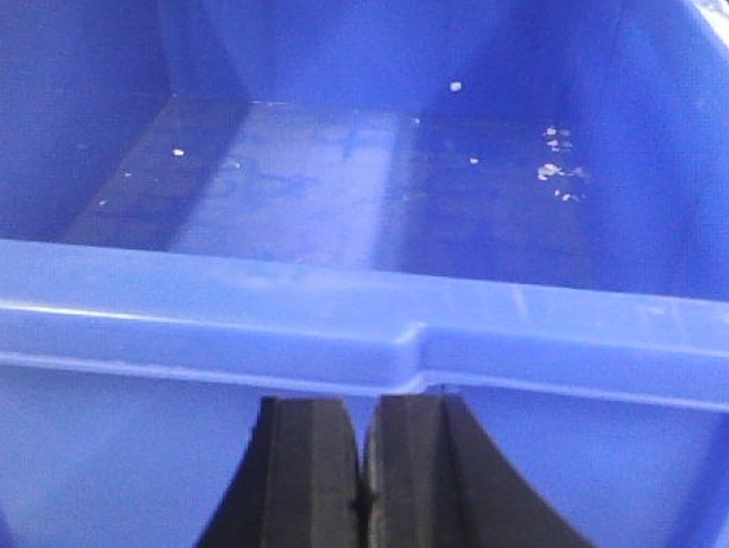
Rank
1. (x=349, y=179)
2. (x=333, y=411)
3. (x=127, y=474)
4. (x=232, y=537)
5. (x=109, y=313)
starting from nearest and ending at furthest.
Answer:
(x=232, y=537) → (x=333, y=411) → (x=109, y=313) → (x=127, y=474) → (x=349, y=179)

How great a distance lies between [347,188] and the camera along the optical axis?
516 mm

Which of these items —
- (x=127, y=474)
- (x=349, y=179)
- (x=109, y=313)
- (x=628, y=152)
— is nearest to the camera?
(x=109, y=313)

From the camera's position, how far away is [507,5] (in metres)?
0.556

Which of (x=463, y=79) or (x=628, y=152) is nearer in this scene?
(x=628, y=152)

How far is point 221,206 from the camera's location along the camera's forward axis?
1.626 ft

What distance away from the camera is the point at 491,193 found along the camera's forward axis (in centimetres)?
51.6

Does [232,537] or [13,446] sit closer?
[232,537]

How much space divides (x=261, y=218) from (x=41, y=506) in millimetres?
282

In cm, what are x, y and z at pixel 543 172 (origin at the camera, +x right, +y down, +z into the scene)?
(12.3, -7.0, 53.6)

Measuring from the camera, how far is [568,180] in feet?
1.732

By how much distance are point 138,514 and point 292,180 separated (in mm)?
333

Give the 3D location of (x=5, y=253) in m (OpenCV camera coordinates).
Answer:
(-0.078, -0.005, 0.171)

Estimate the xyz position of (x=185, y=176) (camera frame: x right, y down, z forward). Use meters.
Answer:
(-0.120, -0.066, 0.523)

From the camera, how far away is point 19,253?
17.1cm

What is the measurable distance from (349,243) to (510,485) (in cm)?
38.0

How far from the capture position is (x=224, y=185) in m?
0.515

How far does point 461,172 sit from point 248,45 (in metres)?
0.198

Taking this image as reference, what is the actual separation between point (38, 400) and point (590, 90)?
39.9 centimetres

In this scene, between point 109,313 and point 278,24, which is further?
point 278,24

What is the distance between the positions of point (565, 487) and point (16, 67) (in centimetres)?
33.9

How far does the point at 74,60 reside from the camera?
458 millimetres

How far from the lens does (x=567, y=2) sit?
21.60 inches
